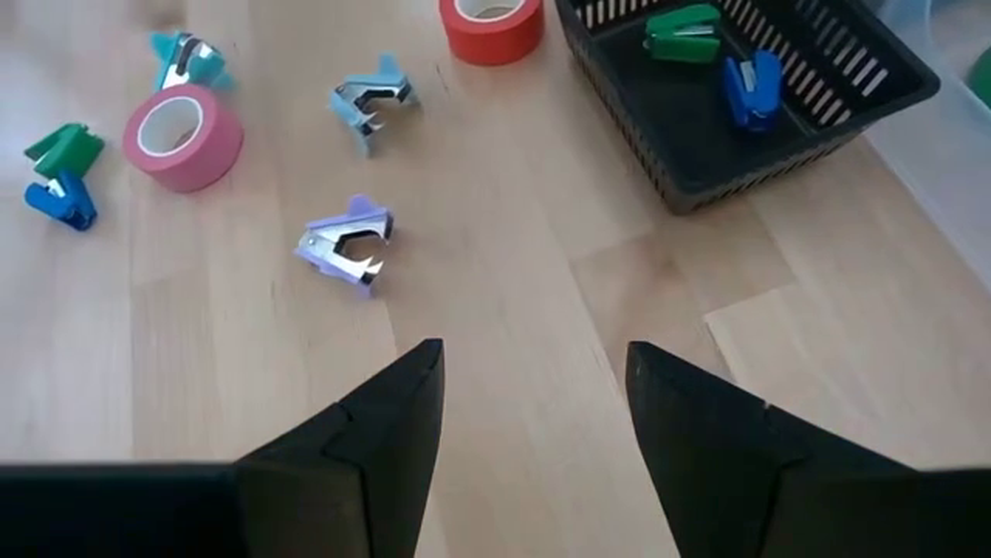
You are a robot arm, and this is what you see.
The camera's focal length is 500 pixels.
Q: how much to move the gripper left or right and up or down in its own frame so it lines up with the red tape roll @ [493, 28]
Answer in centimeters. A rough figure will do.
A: To line the gripper up with the red tape roll @ [493, 28] in its own frame, it should move 1 centimeter to the left and 9 centimeters up.
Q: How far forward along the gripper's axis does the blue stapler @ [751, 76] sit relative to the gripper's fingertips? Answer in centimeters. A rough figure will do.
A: The along-axis distance from the fingertips to the blue stapler @ [751, 76] works out to 18 centimeters.
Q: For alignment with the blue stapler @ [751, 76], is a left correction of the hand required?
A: Nope.
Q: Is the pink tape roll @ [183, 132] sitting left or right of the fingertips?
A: To bring the tool in line with the pink tape roll @ [183, 132], nudge it left.
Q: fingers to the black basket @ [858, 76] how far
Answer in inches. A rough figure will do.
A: The black basket @ [858, 76] lies roughly 9 inches from the fingertips.
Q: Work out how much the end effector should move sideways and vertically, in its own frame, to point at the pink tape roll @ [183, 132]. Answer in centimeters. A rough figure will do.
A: To line the gripper up with the pink tape roll @ [183, 132] in its own frame, it should move 20 centimeters to the left and 3 centimeters up.
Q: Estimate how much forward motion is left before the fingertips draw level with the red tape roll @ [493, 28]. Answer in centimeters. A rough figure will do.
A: The forward offset of the red tape roll @ [493, 28] from the gripper's fingertips along the approach axis is 22 centimeters.
